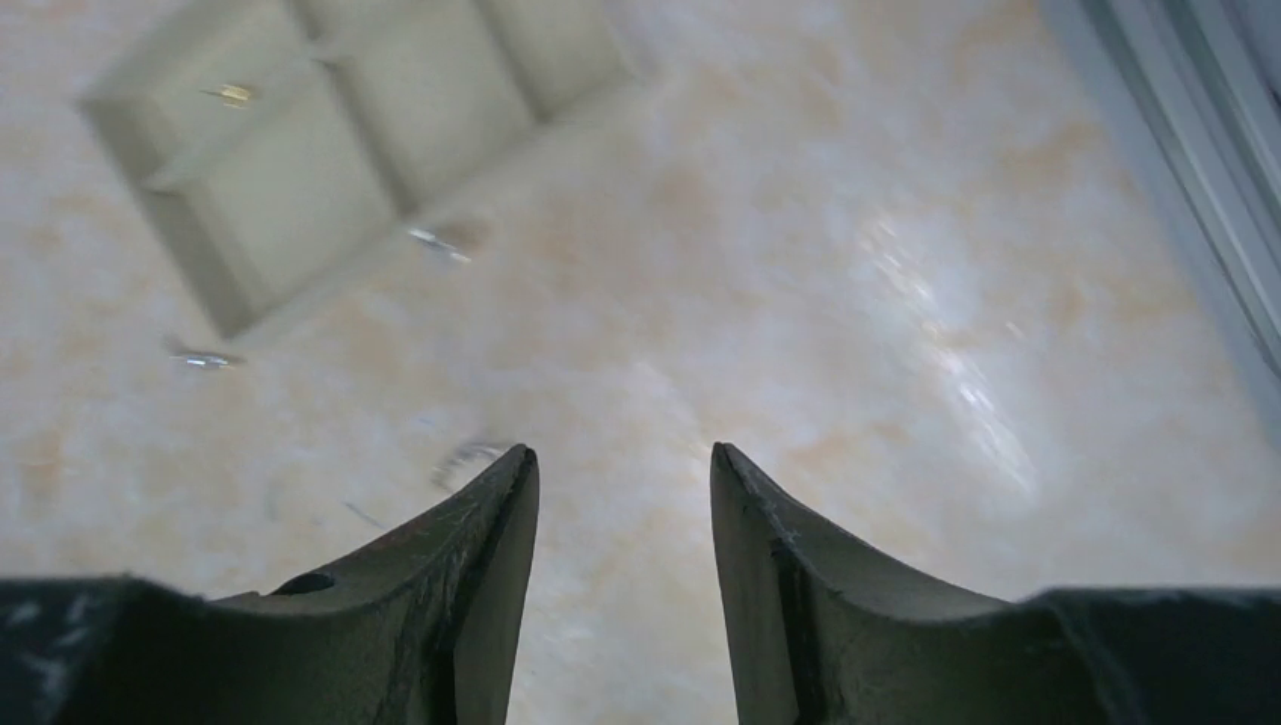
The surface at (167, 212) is two centimetres above the work surface.
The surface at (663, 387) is zero centimetres above the work surface.
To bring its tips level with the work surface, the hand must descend fourteen centimetres.
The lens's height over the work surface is twenty-eight centimetres.
